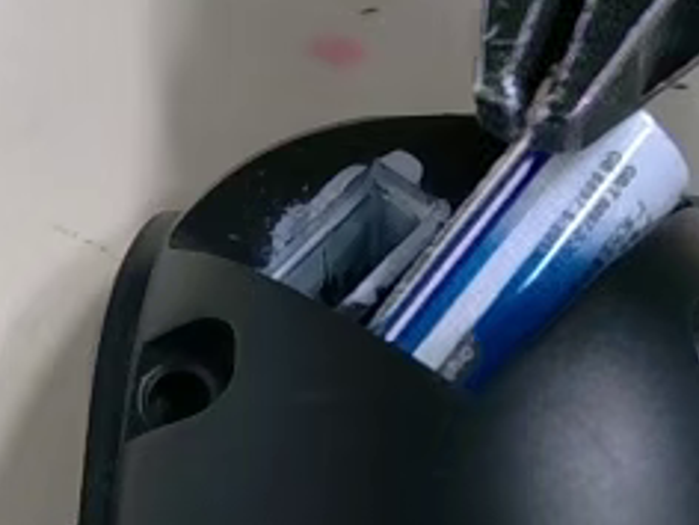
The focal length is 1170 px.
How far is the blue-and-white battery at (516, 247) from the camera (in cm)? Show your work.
True span ≈ 2.5 cm
Edges: (406, 348), (654, 123)
Span in the image = √((654 − 406)² + (348 − 123)²) = 335 px
Distance = focal length × true span ÷ span in the image = 1170 × 2.5 ÷ 335 = 8.7 cm
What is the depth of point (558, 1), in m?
0.084
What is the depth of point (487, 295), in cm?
8.4
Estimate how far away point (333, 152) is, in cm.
9.6
